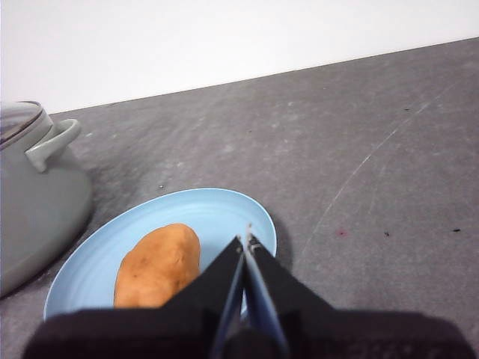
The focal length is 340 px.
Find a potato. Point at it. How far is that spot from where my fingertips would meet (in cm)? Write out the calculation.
Where the fingertips would meet: pixel (245, 243), depth ≈ 13.4 cm
Potato: pixel (162, 265), depth ≈ 23.9 cm
Ahead = object depth - fingertip depth = 23.9 - 13.4 = 10.5 cm
Right of the fingertips ≈ -5.9 cm
Down from the fingertips ≈ 3.6 cm
Straight-line distance = sqrt(ahead^2 + right^2 + down^2) = sqrt(10.5^2 + (-5.9)^2 + 3.6^2) = 12.6 cm
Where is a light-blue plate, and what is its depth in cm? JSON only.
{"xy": [218, 213], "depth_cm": 35.3}
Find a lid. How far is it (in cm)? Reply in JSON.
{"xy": [28, 111], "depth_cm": 38.1}
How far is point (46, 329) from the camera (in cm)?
5.3
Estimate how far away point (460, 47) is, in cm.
61.9
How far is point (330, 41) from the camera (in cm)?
69.8
